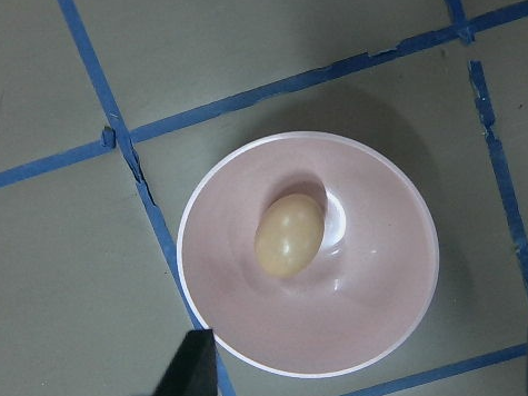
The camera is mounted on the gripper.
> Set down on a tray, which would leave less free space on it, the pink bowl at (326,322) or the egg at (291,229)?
the pink bowl
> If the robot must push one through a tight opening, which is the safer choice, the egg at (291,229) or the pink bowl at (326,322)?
the egg
